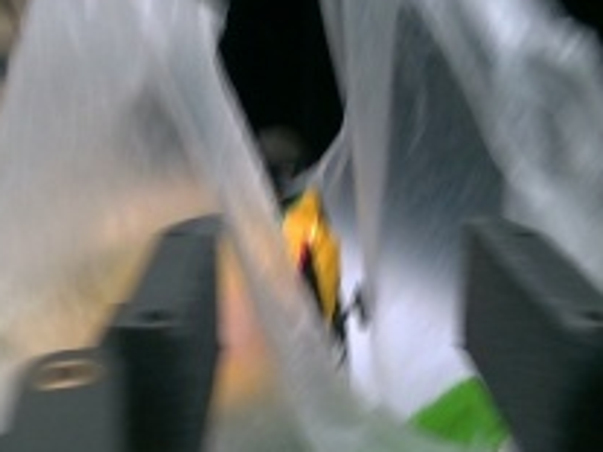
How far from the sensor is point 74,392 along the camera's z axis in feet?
0.215

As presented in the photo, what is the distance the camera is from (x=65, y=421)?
2.42 inches

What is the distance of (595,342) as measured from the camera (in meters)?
0.072

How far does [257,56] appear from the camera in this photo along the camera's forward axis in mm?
1483

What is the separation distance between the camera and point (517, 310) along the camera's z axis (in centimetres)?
8.6

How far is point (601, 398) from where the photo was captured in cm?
7.5
